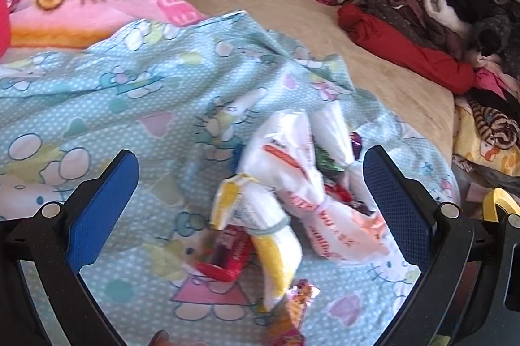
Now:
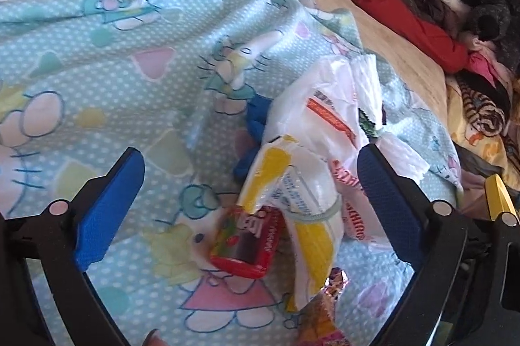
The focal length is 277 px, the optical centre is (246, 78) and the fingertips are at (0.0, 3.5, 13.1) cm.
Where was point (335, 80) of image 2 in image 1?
[281, 130]
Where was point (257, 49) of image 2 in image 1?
[242, 106]
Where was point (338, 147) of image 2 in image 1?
[292, 181]
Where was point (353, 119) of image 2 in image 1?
[303, 158]
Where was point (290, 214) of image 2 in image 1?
[249, 230]
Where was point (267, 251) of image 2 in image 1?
[235, 259]
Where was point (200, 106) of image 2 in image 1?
[191, 155]
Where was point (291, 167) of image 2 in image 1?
[242, 196]
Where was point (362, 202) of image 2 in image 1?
[322, 225]
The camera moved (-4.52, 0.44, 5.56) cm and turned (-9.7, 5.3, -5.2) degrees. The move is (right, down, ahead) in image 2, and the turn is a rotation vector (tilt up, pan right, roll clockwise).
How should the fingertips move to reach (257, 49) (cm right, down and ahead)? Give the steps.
Match in image 1: (242, 106)
Lens distortion: small
Corrected for the turn = (242, 106) rotated by (9.7, -5.3, 5.2) degrees = (216, 57)
Parallax in x = 216 - 257 = -41 px
Pixels from centre = 216 - 246 = -30 px
Depth = (focal length × move right - pixels from centre × move ahead) / parallax = (277 × (-4.52) - (-30) × 5.56) / (-41) = (-1252.04 - (-166.8)) / (-41) = -1085.24 / (-41) = 26.5 cm
Right of the camera = (x - centre x) × depth / focal length = (257 - 246) × 26.5 / 277 = 1.1 cm
Down from the camera = (y - centre y) × depth / focal length = (49 - 78) × 26.5 / 277 = -2.8 cm
Offset = (right, down, depth) - fingertips = (1.1, -2.8, 26.5) - (0.0, 3.5, 13.1) = (1.1, -6.3, 13.4) cm
Between the fingers? no
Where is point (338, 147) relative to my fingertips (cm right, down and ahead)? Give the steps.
Match in image 1: (292, 181)
Lens distortion: small
Corrected for the turn = (292, 181) rotated by (9.7, -5.3, 5.2) degrees = (258, 132)
Parallax in x = 258 - 338 = -80 px
Pixels from centre = 258 - 246 = 12 px
Depth = (focal length × move right - pixels from centre × move ahead) / parallax = (277 × (-4.52) - 12 × 5.56) / (-80) = (-1252.04 - 66.72) / (-80) = -1318.76 / (-80) = 16.5 cm
Right of the camera ≈ 5.8 cm
Down from the camera ≈ 4.4 cm
Offset = (right, down, depth) - fingertips = (5.8, 4.4, 16.5) - (0.0, 3.5, 13.1) = (5.8, 0.9, 3.4) cm
Between the fingers? no
